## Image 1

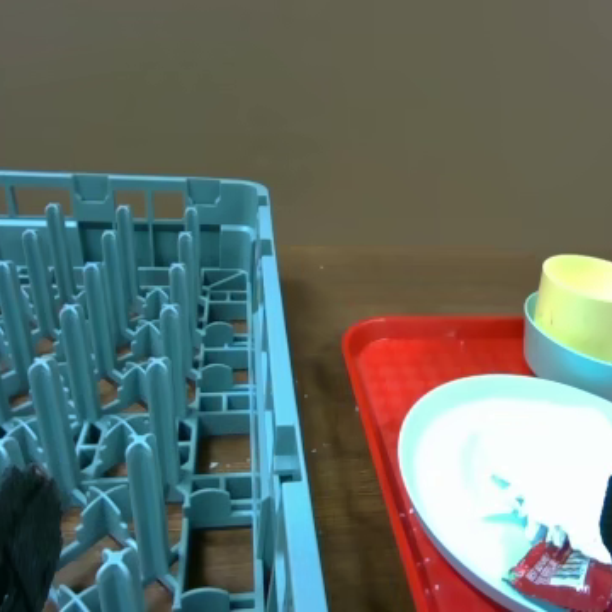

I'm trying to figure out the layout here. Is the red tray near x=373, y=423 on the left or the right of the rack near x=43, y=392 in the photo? right
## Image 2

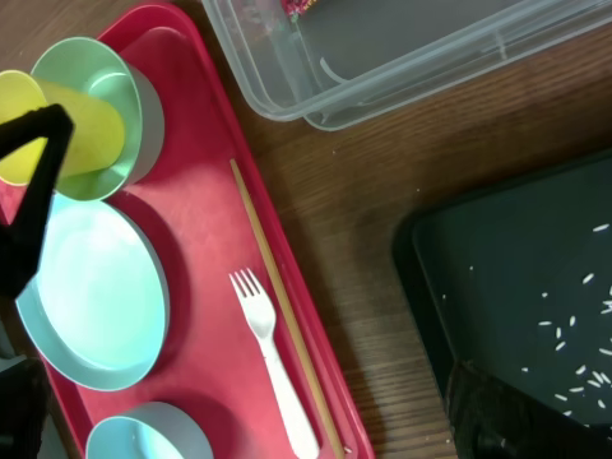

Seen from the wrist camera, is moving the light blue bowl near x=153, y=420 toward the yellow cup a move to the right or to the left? left
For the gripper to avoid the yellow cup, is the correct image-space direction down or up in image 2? down
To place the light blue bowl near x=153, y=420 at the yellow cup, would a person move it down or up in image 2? up
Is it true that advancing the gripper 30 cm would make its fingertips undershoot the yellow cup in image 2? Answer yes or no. no
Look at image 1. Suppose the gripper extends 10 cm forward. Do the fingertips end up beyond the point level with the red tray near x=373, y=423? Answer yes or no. no
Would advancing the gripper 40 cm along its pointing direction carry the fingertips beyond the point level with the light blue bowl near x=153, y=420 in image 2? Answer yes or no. yes
